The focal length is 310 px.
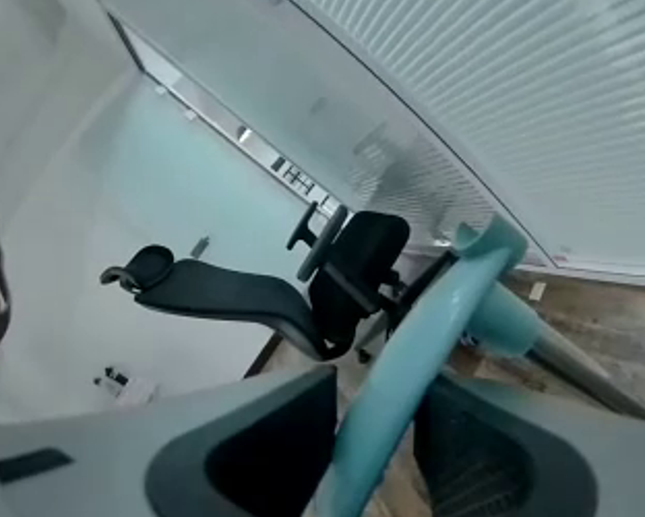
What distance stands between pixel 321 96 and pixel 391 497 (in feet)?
4.07

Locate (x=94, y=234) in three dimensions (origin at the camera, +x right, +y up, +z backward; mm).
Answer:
(-1814, 141, -2280)

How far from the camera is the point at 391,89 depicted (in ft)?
2.01

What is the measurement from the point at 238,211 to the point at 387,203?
1.50m

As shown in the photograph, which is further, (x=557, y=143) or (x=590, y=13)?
(x=557, y=143)

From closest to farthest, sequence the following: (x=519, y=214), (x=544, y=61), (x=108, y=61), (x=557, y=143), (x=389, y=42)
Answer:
(x=544, y=61) → (x=557, y=143) → (x=389, y=42) → (x=519, y=214) → (x=108, y=61)

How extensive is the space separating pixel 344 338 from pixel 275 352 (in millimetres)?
1630

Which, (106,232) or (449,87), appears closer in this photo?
(449,87)

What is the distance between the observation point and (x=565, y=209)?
578mm

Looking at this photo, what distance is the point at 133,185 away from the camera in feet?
7.56

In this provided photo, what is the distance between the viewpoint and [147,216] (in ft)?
7.67

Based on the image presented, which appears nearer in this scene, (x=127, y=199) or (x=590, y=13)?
(x=590, y=13)

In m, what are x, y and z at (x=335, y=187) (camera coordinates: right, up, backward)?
(0.062, 0.355, -1.530)

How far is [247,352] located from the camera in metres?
2.54

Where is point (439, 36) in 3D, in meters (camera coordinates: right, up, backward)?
(0.190, 0.384, -0.429)

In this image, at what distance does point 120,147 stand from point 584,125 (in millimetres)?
2869

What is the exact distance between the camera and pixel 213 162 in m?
2.39

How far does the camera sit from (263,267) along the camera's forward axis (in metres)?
2.50

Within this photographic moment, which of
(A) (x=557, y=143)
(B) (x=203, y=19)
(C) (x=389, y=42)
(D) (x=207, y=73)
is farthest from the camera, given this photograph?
(D) (x=207, y=73)

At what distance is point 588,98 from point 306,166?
1.33m

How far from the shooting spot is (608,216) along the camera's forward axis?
489mm

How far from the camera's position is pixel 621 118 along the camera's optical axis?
312mm

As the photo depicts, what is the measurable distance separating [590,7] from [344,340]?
1086 mm
